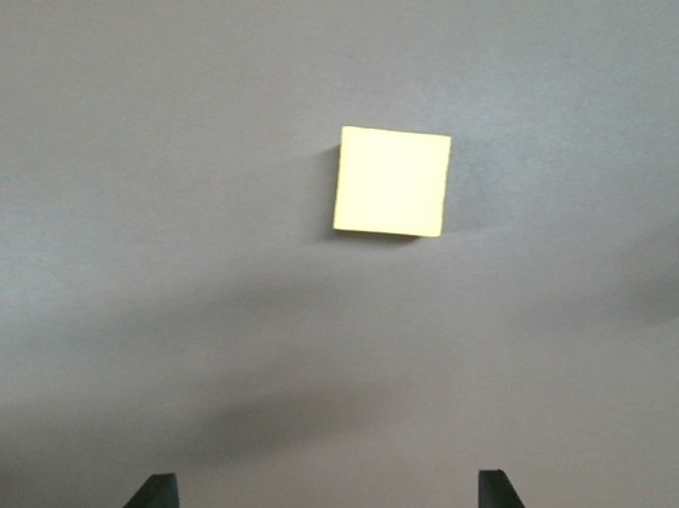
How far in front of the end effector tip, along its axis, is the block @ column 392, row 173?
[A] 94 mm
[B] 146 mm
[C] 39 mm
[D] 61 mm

B

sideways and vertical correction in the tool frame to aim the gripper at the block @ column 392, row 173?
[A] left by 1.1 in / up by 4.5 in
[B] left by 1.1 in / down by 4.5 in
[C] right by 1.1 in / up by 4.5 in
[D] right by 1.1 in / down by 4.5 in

C

